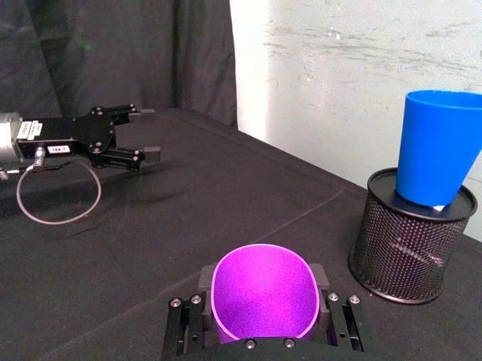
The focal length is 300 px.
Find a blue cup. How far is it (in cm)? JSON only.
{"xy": [440, 146], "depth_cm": 20.8}
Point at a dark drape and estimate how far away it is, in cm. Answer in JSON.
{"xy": [74, 56], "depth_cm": 68.2}
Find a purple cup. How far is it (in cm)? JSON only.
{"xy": [265, 296], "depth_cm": 16.9}
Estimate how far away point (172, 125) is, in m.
0.71
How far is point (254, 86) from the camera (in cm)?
104.9
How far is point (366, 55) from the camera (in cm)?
66.6
